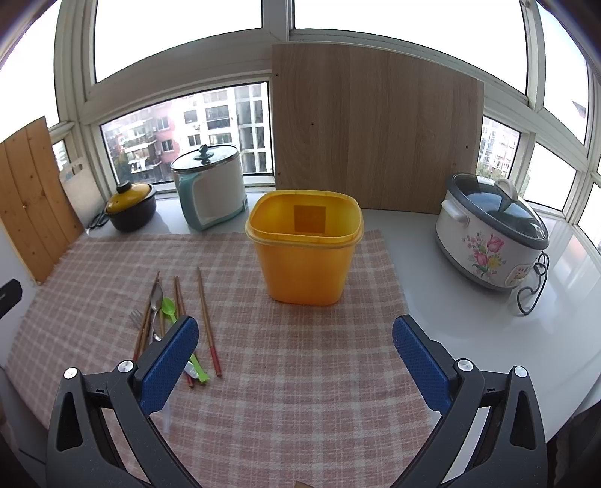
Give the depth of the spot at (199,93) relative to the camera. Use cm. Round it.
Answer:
The depth is 50 centimeters.
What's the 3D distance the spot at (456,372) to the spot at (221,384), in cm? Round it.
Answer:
roughly 28 centimeters
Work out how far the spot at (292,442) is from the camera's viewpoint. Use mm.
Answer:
About 198 millimeters.
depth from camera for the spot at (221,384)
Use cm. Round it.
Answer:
25 centimeters, roughly.
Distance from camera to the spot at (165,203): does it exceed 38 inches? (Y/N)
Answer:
N
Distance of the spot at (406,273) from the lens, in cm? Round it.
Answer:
Estimated at 40 centimeters.
